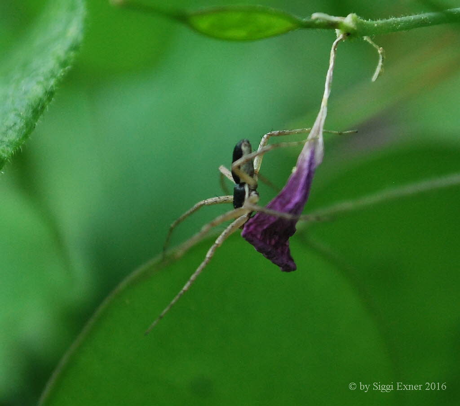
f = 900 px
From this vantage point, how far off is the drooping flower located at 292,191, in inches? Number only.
2
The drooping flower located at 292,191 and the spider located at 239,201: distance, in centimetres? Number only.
1
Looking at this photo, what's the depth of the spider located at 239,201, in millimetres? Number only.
63
